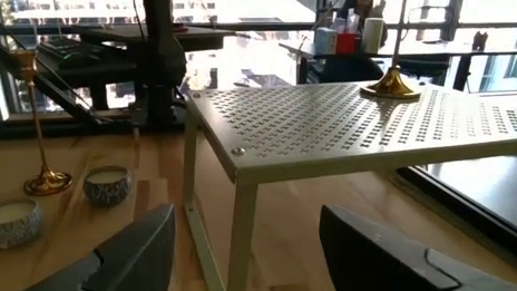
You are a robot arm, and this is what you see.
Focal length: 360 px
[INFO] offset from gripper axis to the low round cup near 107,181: 0.161 metres to the left and 0.142 metres down
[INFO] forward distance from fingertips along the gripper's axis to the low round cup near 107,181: 0.337 metres
